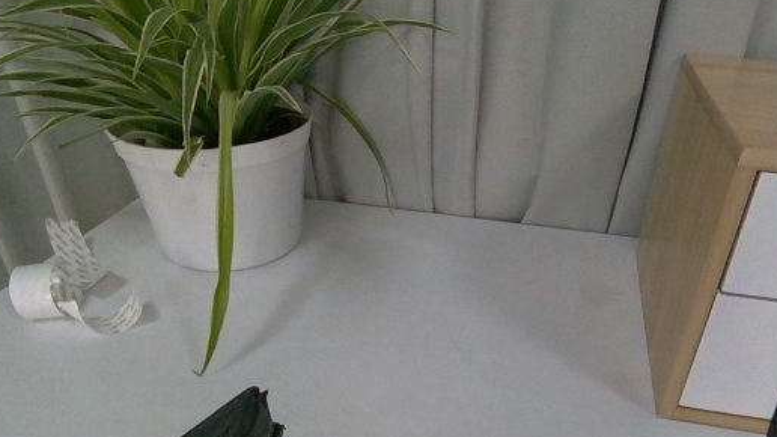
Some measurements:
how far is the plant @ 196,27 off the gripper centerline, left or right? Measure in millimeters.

left by 182mm

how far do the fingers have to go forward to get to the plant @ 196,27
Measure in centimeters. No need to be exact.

35cm

